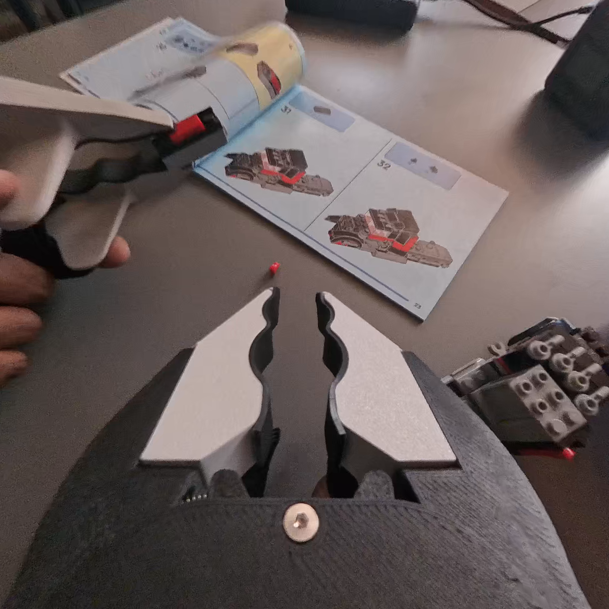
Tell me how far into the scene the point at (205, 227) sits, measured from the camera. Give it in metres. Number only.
0.204
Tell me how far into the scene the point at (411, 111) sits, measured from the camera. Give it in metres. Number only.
0.255
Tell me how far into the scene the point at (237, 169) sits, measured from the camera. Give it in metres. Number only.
0.224
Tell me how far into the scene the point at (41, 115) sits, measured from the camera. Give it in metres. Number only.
0.120
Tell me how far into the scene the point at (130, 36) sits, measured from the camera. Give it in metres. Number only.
0.299
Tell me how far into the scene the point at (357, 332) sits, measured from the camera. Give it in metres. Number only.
0.104
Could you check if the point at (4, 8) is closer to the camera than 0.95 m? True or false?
False
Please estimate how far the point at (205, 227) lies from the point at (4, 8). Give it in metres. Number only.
3.072
